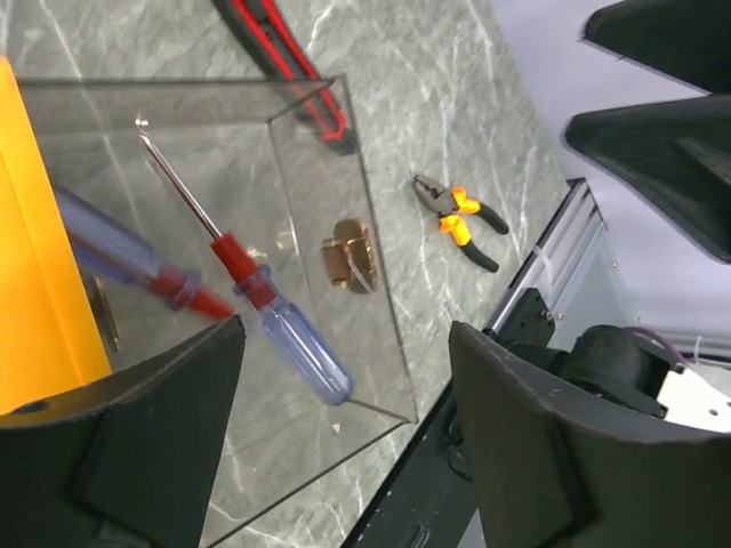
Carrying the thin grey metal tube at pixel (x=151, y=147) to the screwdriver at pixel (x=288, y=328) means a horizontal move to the right in the frame.
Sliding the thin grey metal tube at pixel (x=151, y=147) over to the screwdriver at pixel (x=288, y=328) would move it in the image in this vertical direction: down.
